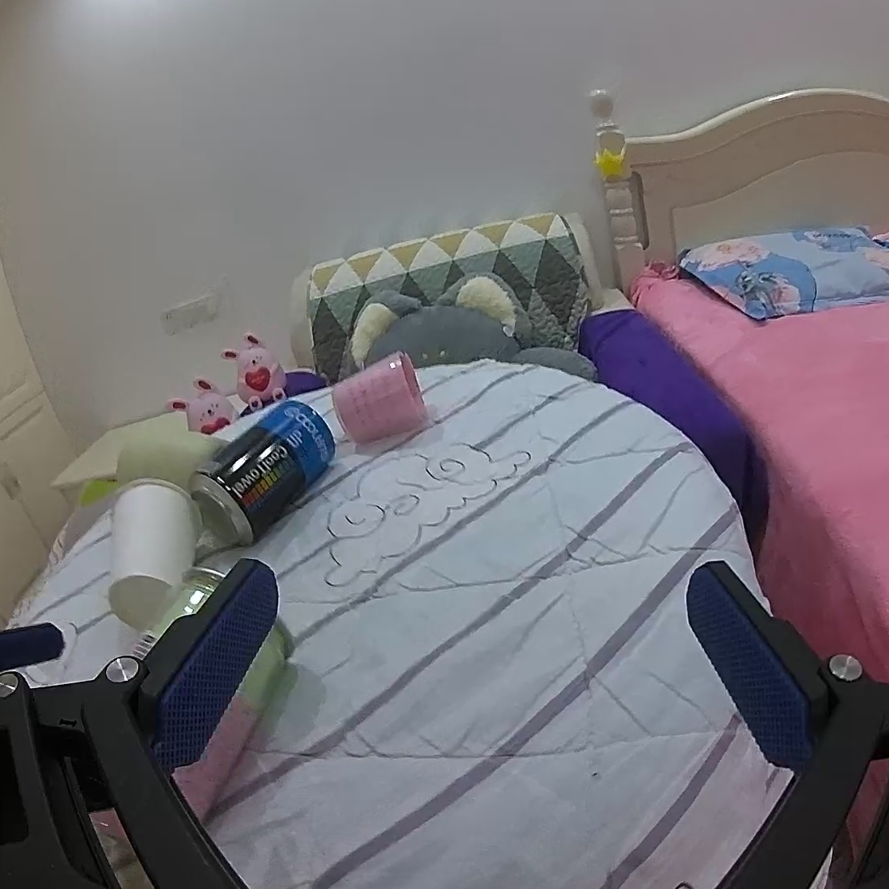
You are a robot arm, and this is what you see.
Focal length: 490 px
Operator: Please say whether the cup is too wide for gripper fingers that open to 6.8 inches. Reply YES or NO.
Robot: NO
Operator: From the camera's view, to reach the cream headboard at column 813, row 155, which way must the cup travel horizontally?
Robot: right
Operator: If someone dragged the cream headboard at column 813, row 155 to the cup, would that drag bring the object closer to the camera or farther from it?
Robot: closer
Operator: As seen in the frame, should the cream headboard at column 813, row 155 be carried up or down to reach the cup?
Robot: down
